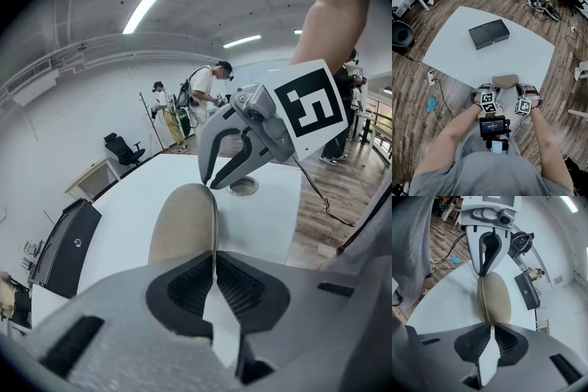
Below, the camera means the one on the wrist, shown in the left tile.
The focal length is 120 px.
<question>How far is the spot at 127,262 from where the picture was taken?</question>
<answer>175 mm</answer>
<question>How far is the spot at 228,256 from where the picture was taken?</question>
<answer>95 mm</answer>
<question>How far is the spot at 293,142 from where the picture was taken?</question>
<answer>83 mm</answer>
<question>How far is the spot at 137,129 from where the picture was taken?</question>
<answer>2699 mm</answer>
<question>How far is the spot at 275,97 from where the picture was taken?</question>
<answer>66 mm</answer>
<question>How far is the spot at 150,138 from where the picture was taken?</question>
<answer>3021 mm</answer>
